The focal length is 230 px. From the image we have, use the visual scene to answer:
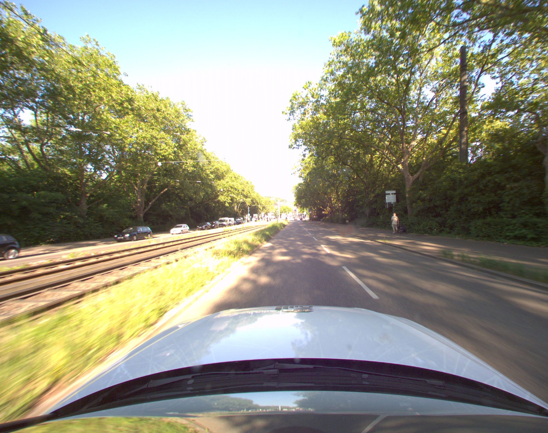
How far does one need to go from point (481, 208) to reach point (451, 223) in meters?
3.22

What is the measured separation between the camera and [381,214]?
78.9 feet

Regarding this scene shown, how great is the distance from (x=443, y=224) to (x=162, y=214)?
1700 inches

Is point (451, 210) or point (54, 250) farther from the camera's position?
point (54, 250)

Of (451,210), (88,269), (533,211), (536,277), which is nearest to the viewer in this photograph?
(536,277)

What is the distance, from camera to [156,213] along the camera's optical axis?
1637 inches

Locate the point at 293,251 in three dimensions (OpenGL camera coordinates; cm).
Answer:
(95, -159, -1068)

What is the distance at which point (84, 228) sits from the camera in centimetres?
2579

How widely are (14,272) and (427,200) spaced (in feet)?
69.5

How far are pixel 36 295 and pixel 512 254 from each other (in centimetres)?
1326

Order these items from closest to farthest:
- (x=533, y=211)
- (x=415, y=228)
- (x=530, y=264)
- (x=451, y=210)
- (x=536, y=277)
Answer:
(x=536, y=277)
(x=530, y=264)
(x=533, y=211)
(x=451, y=210)
(x=415, y=228)

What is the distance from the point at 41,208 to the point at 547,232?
33.3 m

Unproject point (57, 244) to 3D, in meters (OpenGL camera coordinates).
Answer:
(-19.63, -2.51, -22.58)

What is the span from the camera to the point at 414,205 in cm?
1644

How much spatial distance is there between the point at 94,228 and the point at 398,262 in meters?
30.5

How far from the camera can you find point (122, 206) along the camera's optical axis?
99.9ft

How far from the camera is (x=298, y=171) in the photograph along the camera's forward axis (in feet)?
147

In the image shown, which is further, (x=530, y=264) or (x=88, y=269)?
(x=88, y=269)

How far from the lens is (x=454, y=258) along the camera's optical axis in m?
7.27

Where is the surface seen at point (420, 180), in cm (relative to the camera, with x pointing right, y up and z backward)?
(1272, 304, -1896)

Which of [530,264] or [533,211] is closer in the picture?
[530,264]

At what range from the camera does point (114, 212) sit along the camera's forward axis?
90.2 ft

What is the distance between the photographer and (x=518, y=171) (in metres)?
9.67
